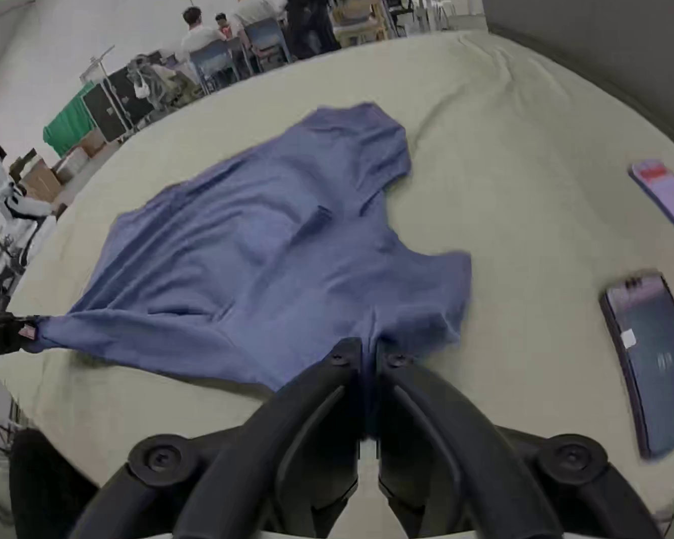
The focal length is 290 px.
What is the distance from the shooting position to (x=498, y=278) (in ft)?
0.769

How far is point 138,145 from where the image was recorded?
105.6 centimetres

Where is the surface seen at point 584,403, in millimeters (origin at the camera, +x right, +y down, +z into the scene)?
(178, 111, 147)

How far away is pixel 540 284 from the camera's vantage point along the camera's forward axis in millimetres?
215

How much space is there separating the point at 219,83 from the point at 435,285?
422.5 centimetres

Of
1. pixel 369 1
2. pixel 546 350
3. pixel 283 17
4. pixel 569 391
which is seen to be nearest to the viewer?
pixel 569 391

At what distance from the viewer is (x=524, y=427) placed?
0.159m

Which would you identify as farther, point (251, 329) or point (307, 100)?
point (307, 100)

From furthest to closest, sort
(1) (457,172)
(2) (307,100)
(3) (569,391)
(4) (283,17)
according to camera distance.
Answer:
(4) (283,17) > (2) (307,100) > (1) (457,172) > (3) (569,391)

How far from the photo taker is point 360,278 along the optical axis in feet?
0.704

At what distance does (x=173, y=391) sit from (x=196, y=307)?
0.318 feet

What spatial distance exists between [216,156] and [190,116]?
690mm

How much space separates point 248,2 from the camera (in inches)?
76.50

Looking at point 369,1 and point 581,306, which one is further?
point 369,1

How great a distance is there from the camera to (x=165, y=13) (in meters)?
3.636

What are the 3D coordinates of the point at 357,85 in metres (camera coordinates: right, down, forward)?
(0.044, -0.464, 0.626)

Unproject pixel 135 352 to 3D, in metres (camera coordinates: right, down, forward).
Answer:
(-0.244, 0.109, 0.290)

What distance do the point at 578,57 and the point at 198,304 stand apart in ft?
2.965

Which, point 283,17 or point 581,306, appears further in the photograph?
point 283,17

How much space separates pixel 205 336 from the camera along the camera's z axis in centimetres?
22.5

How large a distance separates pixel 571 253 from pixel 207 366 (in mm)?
349

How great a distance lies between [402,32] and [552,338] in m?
4.262

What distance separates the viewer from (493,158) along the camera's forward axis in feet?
1.065
